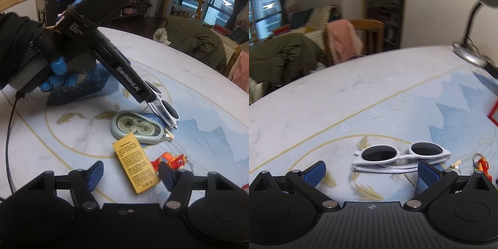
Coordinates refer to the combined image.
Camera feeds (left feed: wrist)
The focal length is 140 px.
The breadth of the yellow box at (x=136, y=165) is about 0.032 m.
The yellow box at (x=136, y=165) is at a depth of 0.169 m.
At its longest, the yellow box at (x=136, y=165) measures roughly 0.073 m.
